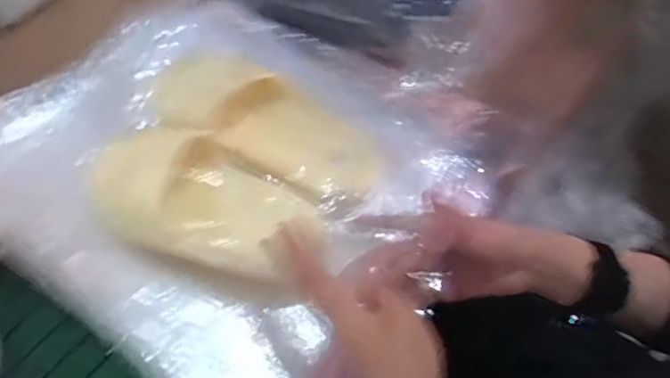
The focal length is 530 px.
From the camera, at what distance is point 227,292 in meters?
0.470

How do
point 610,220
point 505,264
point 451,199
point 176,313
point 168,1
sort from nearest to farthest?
point 505,264 < point 176,313 < point 451,199 < point 168,1 < point 610,220

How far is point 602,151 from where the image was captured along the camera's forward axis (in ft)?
2.318

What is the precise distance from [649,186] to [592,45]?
1.186 ft

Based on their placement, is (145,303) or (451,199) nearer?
(145,303)

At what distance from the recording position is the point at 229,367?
1.461 ft

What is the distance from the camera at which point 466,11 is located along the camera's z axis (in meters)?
0.627

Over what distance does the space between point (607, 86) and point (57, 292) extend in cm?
65.7

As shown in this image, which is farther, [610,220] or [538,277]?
[610,220]

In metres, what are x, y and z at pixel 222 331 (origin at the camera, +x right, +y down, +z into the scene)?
(-0.098, 0.124, 0.460)

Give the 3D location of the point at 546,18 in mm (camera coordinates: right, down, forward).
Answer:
(260, -210, 649)

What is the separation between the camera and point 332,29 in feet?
1.915

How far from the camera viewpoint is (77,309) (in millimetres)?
438

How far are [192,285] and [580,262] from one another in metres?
0.327

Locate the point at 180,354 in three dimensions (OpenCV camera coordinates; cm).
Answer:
(-12.8, 13.7, 43.8)

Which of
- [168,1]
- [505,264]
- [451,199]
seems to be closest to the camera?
[505,264]

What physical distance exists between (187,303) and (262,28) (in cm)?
28.5

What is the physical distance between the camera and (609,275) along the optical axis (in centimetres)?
42.7

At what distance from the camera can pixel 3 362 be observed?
467 millimetres

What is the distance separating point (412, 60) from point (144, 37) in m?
0.293

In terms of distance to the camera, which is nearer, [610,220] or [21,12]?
[21,12]

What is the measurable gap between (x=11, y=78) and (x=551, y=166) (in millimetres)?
706

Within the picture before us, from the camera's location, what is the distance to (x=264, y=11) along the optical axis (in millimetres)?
600
